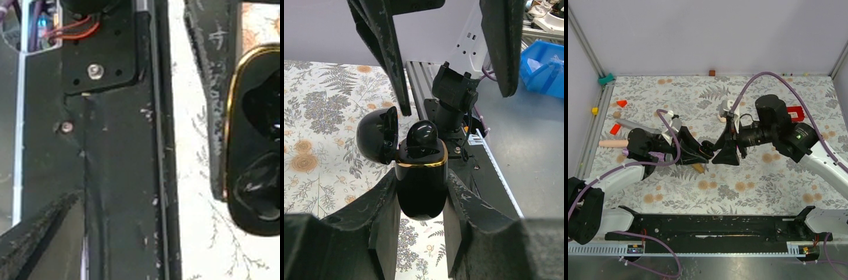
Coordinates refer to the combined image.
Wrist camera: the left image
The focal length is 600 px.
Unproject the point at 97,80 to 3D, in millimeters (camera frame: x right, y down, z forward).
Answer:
(-36, -51, 526)

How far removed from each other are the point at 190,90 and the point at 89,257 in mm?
158

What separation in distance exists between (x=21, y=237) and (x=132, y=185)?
0.376 metres

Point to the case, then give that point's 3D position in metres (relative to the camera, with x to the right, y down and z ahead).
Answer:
(268, 142), at (0.035, 0.001, 0.159)

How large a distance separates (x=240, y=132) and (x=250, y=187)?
0.016m

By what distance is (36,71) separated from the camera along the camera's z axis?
559 millimetres

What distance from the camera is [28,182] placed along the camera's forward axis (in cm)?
52.3

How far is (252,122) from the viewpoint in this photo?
160 mm

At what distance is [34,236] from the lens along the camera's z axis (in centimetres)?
11.2

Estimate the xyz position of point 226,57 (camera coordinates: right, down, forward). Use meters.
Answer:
(0.025, -0.024, 0.173)

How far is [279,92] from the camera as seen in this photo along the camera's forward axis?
159 mm

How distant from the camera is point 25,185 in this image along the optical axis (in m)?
0.523

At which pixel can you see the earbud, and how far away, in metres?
[261, 179], 0.162 metres

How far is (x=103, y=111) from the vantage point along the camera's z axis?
519 mm

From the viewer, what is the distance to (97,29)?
0.541 metres

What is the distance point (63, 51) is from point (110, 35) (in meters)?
0.047
